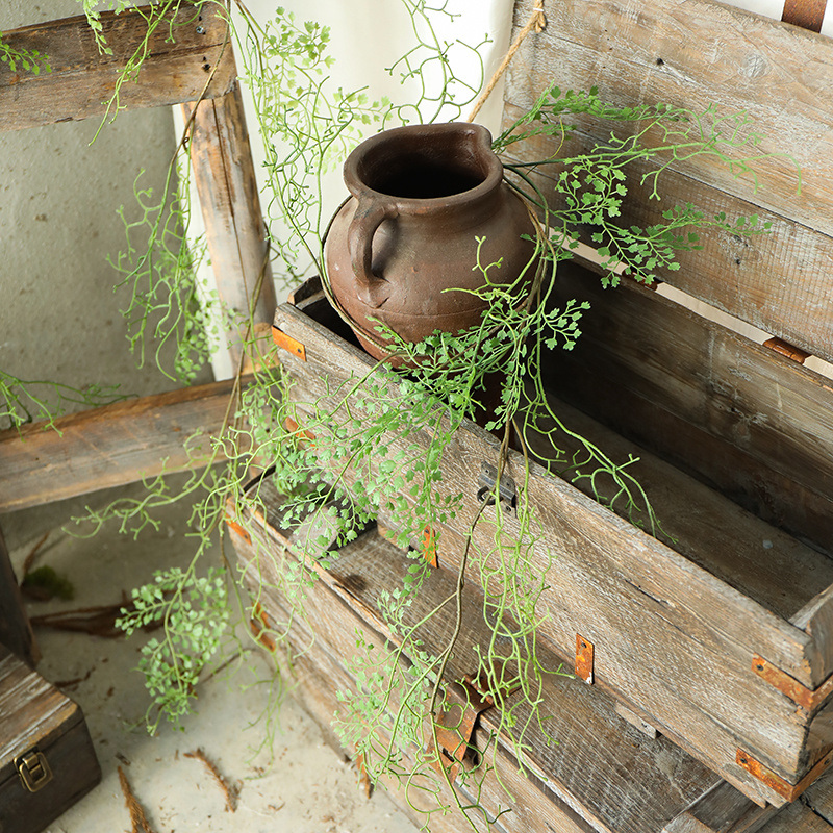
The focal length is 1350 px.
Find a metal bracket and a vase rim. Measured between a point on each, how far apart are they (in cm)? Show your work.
Metal bracket: at (456, 725), depth ≈ 125.4 cm
Vase rim: at (427, 134), depth ≈ 127.9 cm
Offset in the image plane ≈ 55.5 cm
Depth offset = 127.9 − 125.4 = 2.5 cm
Straight-line distance = √(offset in the image plane² + depth offset²) = √(55.5² + 2.5²) = 55.6 cm
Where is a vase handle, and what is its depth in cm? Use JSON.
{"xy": [364, 247], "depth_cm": 117.7}
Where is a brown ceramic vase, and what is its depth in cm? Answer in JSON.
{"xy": [423, 231], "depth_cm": 119.4}
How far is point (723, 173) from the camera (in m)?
1.284
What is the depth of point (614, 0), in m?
1.296
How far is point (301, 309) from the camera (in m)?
1.360
